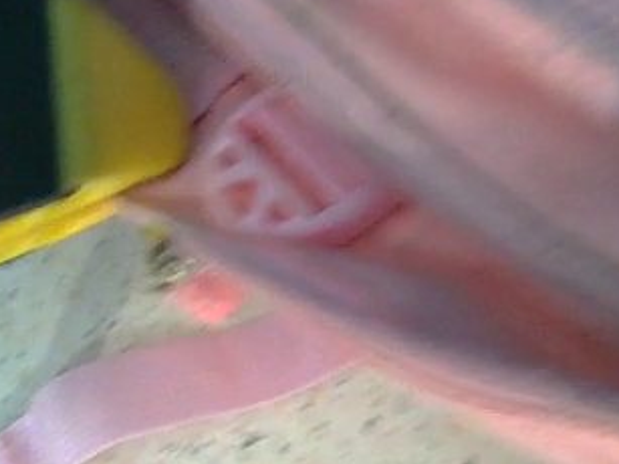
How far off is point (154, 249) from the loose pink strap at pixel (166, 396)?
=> A string stretched from the loose pink strap at pixel (166, 396) to point (154, 249) would measure 1.6 inches.
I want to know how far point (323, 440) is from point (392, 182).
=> The real-world distance between point (323, 440) and point (392, 182) is approximately 3.0 inches.
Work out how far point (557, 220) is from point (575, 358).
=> Point (557, 220) and point (575, 358) sit about 0.9 inches from each other.
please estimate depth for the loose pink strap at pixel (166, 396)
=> The depth at the loose pink strap at pixel (166, 396) is 8.0 inches.
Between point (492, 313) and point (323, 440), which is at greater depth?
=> Of the pair point (492, 313) and point (323, 440), the one farther out is point (323, 440).
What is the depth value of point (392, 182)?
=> The range from the camera to point (392, 182) is 5.7 inches.
